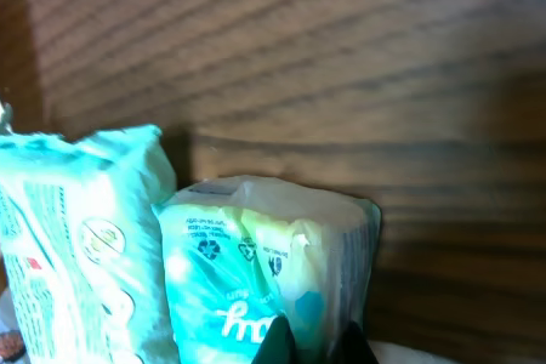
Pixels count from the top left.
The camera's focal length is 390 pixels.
shift to point the gripper at the teal packet at column 73, row 192 (cm): 6.7 left; 3.0 up
TCP approach offset of the teal packet at column 73, row 192 (cm): 2.0
fingertip-to-tissue packet at column 269, row 239 distance (cm): 3.2
